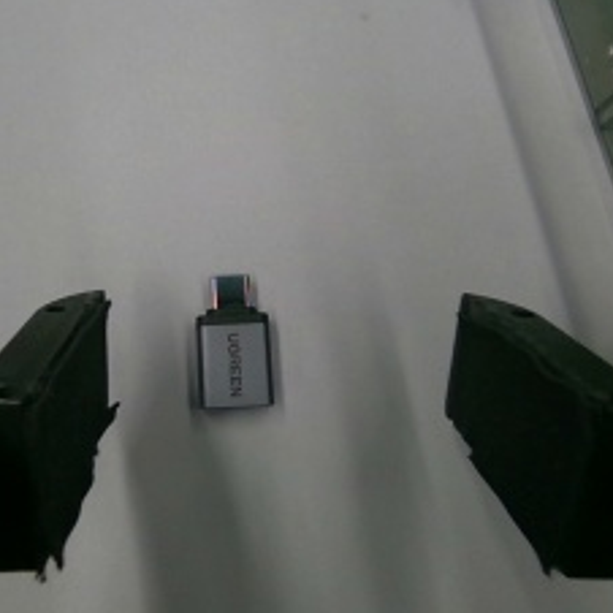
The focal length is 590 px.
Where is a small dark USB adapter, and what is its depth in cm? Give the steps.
Position in the image: (237, 383)
Endpoints: (231, 275), (236, 405)
Size in the image = sqrt((236 - 231)**2 + (405 - 275)**2) = 130 px
Real size ~ 2.6 cm
Distance = focal length * real size / size in the image = 590 * 2.6 / 130 = 11.8 cm
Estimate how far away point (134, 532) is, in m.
0.113
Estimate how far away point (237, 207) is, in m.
0.128
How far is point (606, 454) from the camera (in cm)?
6.5
